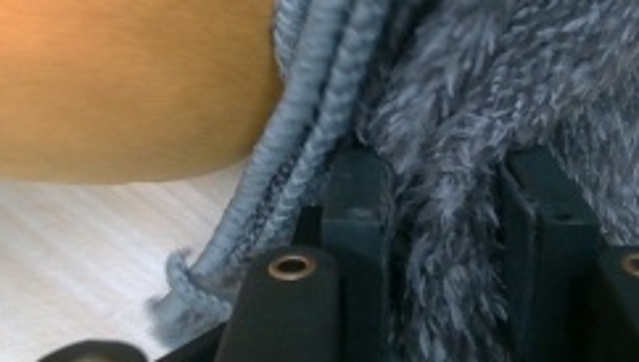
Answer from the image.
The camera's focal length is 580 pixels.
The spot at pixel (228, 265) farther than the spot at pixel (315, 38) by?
2.4 centimeters
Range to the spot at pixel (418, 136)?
8.4 centimeters
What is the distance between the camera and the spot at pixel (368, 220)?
7.1 centimeters
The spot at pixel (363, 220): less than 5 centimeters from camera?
no
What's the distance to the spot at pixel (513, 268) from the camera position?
7.9 centimeters
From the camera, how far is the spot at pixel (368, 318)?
7.5 centimeters
